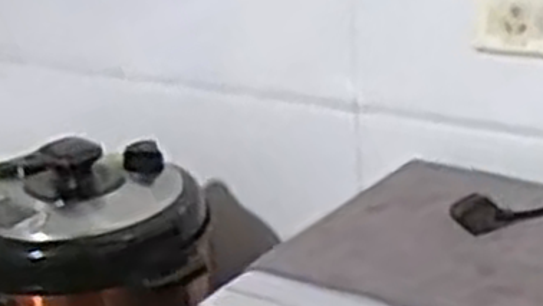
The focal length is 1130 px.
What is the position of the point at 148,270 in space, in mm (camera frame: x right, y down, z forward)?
(-115, 110, 1054)

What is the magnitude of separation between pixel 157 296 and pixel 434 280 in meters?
0.308

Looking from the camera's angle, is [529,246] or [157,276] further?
[157,276]

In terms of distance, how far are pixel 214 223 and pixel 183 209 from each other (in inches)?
1.36

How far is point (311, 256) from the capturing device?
0.912 metres

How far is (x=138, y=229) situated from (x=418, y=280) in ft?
1.102

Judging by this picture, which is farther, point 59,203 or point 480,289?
point 59,203

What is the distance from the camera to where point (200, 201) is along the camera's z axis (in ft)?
3.756

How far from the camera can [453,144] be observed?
3.717 ft

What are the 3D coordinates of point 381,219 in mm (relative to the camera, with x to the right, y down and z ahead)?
(91, 55, 950)

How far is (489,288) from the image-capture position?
32.86 inches

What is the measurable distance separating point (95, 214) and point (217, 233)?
0.396 feet

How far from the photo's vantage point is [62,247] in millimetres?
1067

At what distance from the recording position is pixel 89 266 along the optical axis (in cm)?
105.2

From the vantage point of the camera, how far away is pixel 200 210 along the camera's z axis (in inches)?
44.52

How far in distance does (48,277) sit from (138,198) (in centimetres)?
12.5

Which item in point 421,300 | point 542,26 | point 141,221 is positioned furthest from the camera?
point 141,221

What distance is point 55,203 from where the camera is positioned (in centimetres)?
111.4

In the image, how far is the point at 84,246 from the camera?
1.065m

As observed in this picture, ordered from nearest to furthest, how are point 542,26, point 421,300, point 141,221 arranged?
1. point 421,300
2. point 542,26
3. point 141,221

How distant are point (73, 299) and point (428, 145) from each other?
0.383 meters

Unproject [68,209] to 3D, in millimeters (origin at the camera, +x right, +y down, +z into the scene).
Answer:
(-200, 55, 1105)

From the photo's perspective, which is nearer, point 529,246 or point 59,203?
point 529,246
